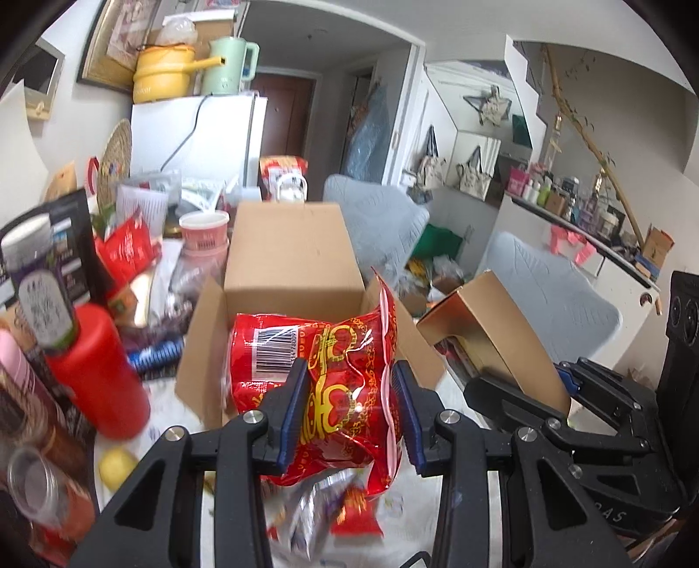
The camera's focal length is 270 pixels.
Q: Which is closer to where the photo was taken from, the red bag seen at [323, 380] or the open box seen at [288, 258]?
Options: the open box | the red bag
A: the red bag
Q: Which is the closer of the two, pixel [150, 400] or pixel [456, 149]?
Options: pixel [456, 149] | pixel [150, 400]
A: pixel [150, 400]
Q: Identify whichever of pixel [330, 263] and pixel [431, 137] lies farther from the camera.
Options: pixel [431, 137] | pixel [330, 263]
A: pixel [431, 137]
Q: distance camera pixel [438, 271]
Options: 4062 mm | 486 mm | 987 mm | 2002 mm
A: 2002 mm
Q: depth from camera for pixel [268, 299]
Options: 409 mm | 697 mm
A: 409 mm
Q: Taking depth into account, what's the distance between the open box seen at [288, 258] and the red bag seen at [323, 380]?
Options: 1467 mm | 734 mm | 367 mm | 184 mm
A: 367 mm
Q: What's the camera's distance to pixel [157, 276]?
Options: 352 mm | 234 mm
A: 352 mm
